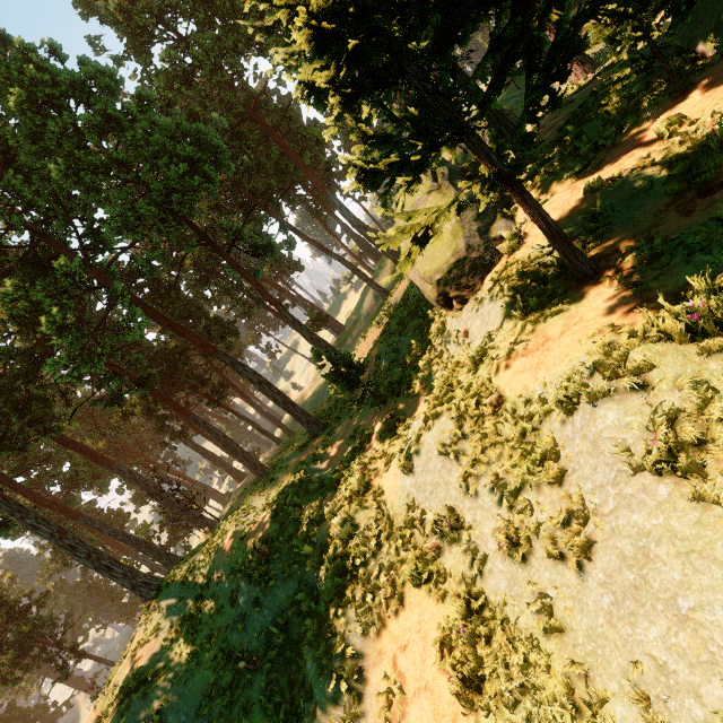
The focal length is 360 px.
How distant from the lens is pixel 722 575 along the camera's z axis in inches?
118

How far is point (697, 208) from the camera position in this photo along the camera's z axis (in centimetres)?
623

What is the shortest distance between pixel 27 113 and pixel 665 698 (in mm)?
24250

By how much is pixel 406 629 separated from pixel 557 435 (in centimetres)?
521

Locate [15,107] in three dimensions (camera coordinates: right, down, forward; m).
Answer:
(-14.28, -10.46, 14.91)

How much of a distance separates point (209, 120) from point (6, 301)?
26576 mm

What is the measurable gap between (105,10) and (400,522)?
129 ft

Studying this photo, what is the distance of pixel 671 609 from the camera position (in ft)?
11.0

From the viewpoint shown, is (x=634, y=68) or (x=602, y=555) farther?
(x=634, y=68)

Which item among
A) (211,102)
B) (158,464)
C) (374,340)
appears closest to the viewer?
(374,340)

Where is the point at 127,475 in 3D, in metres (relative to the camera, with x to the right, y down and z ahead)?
(-20.56, 9.96, 31.70)

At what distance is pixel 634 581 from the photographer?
377 cm

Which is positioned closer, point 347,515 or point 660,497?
point 660,497

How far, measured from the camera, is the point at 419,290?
572 inches

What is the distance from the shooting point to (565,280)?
7.59m

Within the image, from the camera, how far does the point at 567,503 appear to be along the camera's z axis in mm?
4914

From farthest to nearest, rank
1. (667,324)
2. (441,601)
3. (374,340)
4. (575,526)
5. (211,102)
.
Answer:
1. (211,102)
2. (374,340)
3. (441,601)
4. (575,526)
5. (667,324)

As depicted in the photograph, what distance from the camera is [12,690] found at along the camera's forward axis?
200ft

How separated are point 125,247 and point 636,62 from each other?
2170cm

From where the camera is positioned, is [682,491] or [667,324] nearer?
[682,491]

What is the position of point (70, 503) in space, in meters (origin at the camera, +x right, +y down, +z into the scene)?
(-34.25, 16.69, 42.56)

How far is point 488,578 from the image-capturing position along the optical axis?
607 centimetres

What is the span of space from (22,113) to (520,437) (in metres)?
23.6
